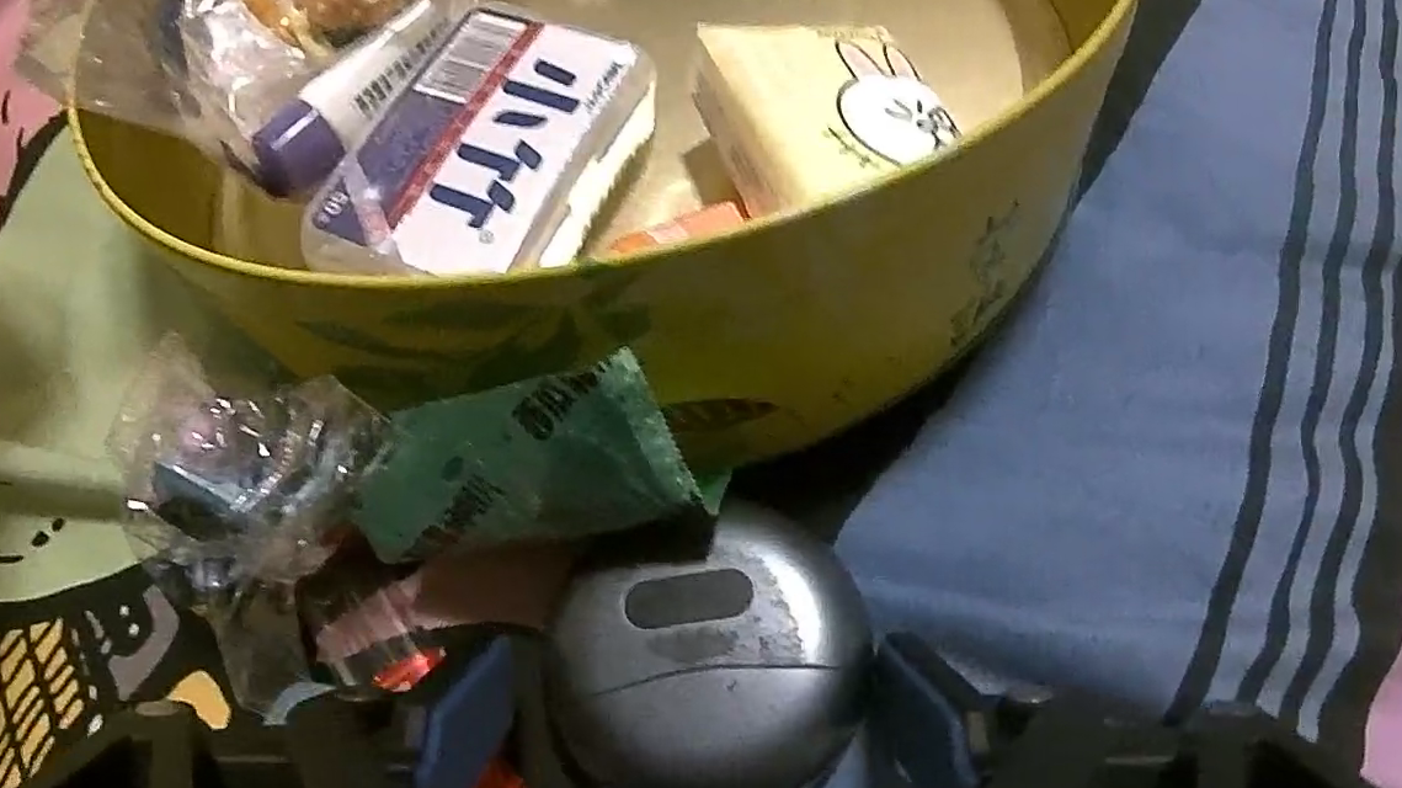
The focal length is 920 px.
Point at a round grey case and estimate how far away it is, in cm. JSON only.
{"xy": [710, 682], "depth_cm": 15.5}
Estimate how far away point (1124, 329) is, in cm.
19.9
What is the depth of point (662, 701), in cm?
15.5
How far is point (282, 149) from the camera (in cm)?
20.7
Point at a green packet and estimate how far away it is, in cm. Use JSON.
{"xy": [528, 466], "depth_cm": 15.0}
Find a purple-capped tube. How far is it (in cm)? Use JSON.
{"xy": [341, 101], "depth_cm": 20.8}
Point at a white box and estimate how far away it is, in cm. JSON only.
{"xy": [489, 149], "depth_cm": 20.1}
